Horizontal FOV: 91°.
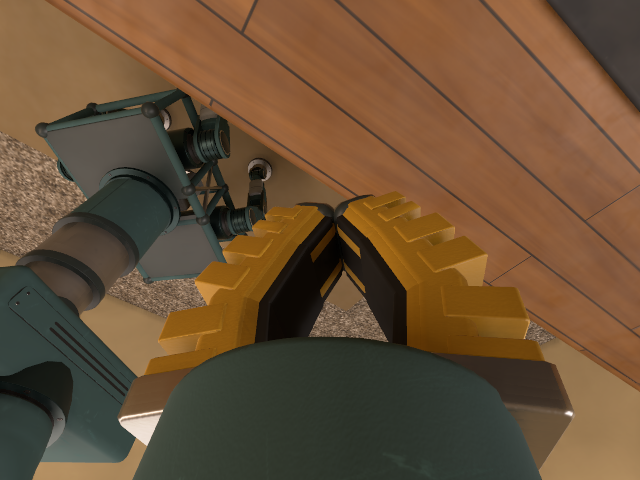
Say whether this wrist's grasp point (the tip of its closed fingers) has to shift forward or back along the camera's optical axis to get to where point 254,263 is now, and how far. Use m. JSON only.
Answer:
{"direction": "back", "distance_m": 0.026}

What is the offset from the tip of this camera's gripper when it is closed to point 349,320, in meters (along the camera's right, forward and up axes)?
(0.163, 1.679, -0.461)

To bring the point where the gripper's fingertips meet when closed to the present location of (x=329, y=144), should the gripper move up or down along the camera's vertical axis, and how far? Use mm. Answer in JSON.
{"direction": "up", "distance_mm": 95}

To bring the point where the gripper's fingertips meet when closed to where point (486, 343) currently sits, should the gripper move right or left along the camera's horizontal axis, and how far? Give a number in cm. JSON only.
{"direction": "right", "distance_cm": 2.4}

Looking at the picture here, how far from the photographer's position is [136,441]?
1439 millimetres

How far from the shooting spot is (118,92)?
1107 mm

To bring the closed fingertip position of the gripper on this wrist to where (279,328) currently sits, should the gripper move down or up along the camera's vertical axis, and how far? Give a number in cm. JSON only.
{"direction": "down", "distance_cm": 2.2}

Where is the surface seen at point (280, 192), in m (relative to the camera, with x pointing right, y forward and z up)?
(-0.166, 1.311, 0.200)

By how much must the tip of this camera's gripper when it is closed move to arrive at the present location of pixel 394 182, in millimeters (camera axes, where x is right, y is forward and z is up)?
(69, 201, 62)

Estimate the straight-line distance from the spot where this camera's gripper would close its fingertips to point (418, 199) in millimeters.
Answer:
237

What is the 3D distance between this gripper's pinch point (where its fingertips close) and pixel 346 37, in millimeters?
208

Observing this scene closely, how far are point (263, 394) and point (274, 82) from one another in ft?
0.92

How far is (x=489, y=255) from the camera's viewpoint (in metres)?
0.37

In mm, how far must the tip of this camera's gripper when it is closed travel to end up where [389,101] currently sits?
205

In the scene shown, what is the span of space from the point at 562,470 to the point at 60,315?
6.790 feet

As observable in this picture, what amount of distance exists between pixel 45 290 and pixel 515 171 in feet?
1.72

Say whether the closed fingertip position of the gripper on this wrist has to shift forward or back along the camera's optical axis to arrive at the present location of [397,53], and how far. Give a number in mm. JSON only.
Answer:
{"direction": "forward", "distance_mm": 133}

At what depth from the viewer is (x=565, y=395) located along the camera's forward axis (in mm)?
48

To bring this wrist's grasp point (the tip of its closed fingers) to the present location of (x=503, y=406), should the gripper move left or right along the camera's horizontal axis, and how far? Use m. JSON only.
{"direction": "right", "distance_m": 0.021}

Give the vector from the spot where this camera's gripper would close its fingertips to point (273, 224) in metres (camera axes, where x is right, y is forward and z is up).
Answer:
(-0.023, -0.011, 0.008)
